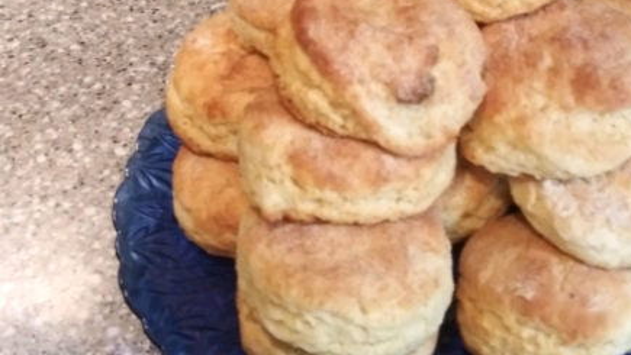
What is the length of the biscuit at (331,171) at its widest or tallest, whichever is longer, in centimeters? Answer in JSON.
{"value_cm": 7.2}

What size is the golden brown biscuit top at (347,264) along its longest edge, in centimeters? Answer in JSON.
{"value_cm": 7.4}

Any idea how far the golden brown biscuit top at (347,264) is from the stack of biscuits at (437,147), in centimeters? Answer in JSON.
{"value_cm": 5.2}

